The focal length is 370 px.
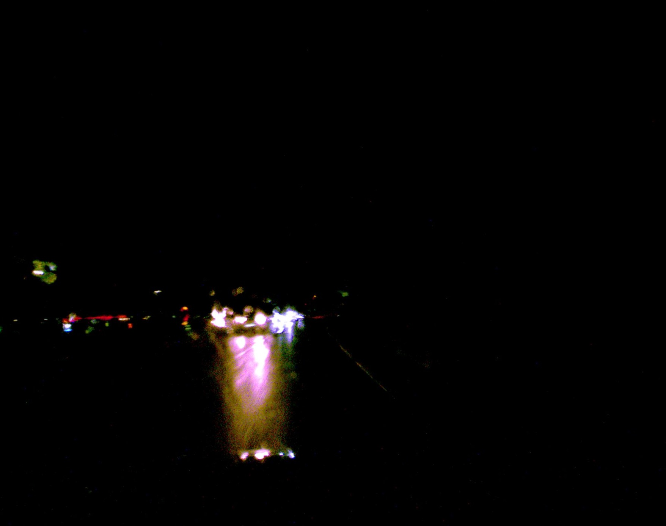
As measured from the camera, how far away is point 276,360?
10.8 m

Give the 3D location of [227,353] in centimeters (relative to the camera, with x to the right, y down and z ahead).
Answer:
(-375, 313, 1236)

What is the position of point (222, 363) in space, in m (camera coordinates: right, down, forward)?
(-3.23, 2.83, 10.07)

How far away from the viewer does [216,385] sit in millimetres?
7106

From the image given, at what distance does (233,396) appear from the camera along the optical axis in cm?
632

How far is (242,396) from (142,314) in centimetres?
6940

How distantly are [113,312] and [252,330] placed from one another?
138ft

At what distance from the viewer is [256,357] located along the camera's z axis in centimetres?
1131

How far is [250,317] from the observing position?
2579 cm

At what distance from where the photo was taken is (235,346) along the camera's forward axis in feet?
48.1

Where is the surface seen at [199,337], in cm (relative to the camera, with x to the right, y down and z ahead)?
(-752, 404, 1949)

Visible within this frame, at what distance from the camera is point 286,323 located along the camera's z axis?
1936 inches

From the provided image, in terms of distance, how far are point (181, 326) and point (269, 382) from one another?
15.3 meters

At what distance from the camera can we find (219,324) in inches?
1520

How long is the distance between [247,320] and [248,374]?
1782cm

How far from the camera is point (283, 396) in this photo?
6.46 meters

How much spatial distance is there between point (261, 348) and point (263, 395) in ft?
27.0
